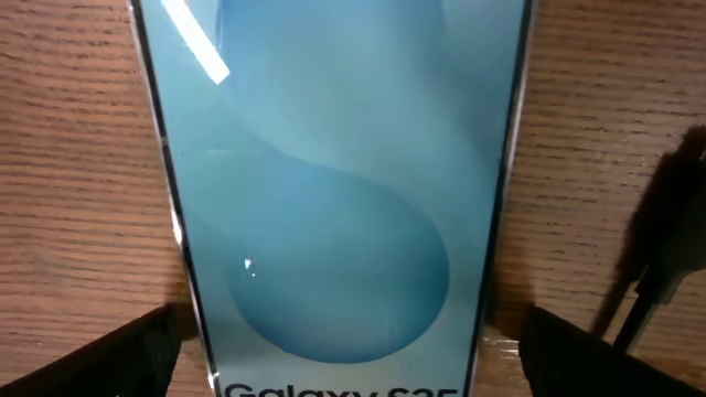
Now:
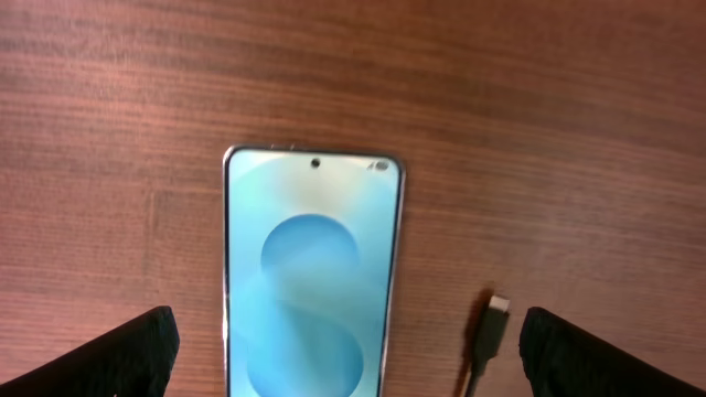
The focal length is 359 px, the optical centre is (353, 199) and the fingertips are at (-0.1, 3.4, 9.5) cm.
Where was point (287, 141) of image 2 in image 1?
out of view
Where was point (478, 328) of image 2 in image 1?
[671, 210]
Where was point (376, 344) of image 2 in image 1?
[478, 235]
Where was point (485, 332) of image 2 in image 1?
[691, 224]
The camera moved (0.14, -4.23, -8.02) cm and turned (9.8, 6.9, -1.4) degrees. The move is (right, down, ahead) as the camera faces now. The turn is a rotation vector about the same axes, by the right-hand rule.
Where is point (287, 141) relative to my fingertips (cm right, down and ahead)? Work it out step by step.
Same point in image 1: out of view, so can't triangulate
Depth ≈ 14.3 cm
Right of the camera = (x − centre x) × depth / focal length = (287 − 353) × 14.3 / 359 = -2.6 cm
Down from the camera = (y − centre y) × depth / focal length = (141 − 199) × 14.3 / 359 = -2.3 cm
Offset = (right, down, depth) − fingertips = (-2.6, -2.3, 14.3) − (-0.1, 3.4, 9.5) = (-2.5, -5.7, 4.8) cm
Between the fingers? no
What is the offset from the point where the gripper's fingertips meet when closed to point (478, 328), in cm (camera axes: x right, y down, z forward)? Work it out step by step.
Same point in image 1: (671, 210)
Lens distortion: small
Corrected for the turn = (671, 210) rotated by (-9.8, -6.9, 1.4) degrees = (605, 275)
Shift in x = 605 − 478 = 127 px
Pixels from centre = 605 − 353 = 252 px
Depth = (focal length × move right − pixels from centre × move ahead) / shift = (359 × 0.14 − 252 × (-8.02)) / 127 = (50.26 − (-2021.04)) / 127 = 2071.3 / 127 = 16.3 cm
Right of the camera = (x − centre x) × depth / focal length = (478 − 353) × 16.3 / 359 = 5.7 cm
Down from the camera = (y − centre y) × depth / focal length = (328 − 199) × 16.3 / 359 = 5.9 cm
Offset = (right, down, depth) − fingertips = (5.7, 5.9, 16.3) − (-0.1, 3.4, 9.5) = (5.8, 2.5, 6.8) cm
Between the fingers? no
